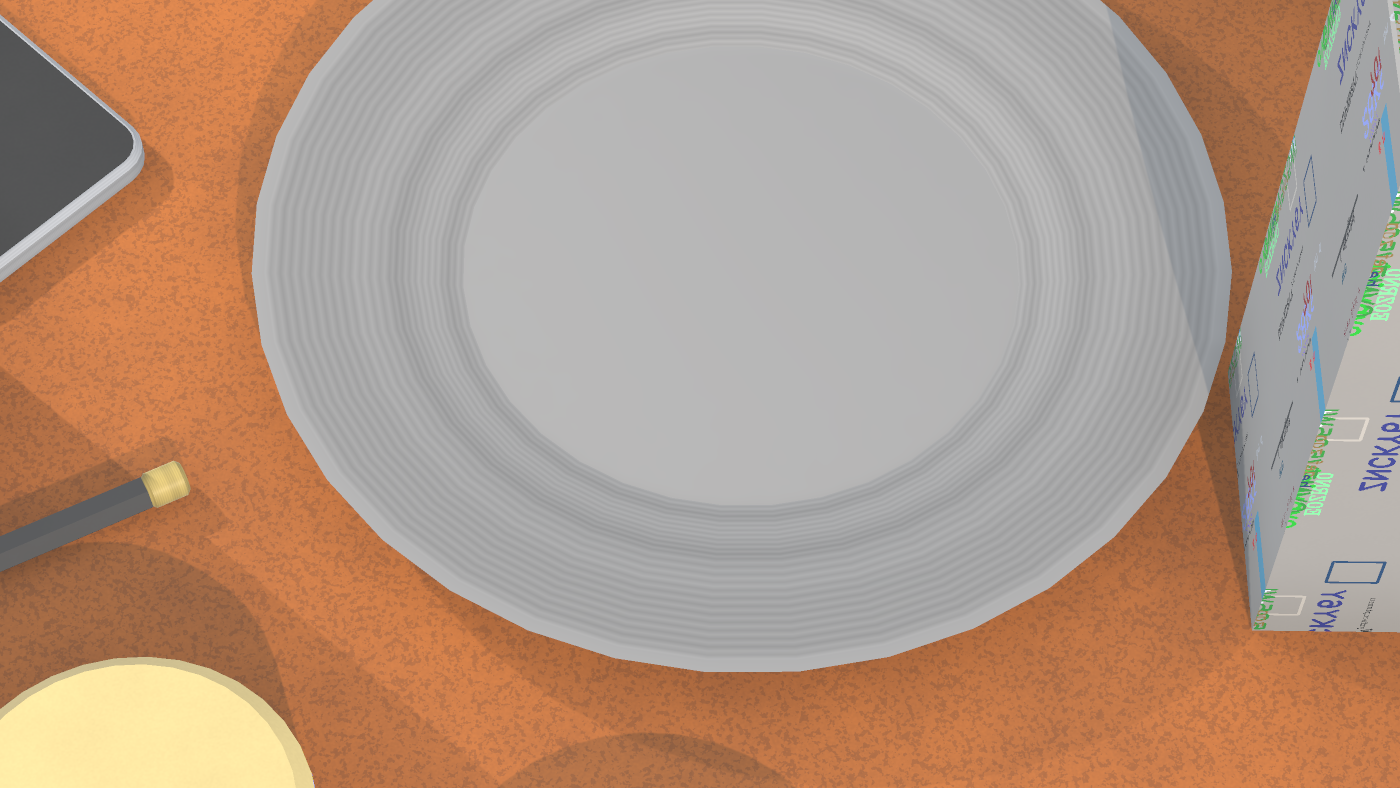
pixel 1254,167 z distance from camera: 861 mm
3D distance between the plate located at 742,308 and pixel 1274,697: 166 mm
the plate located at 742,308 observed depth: 831 mm
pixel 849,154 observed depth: 857 mm
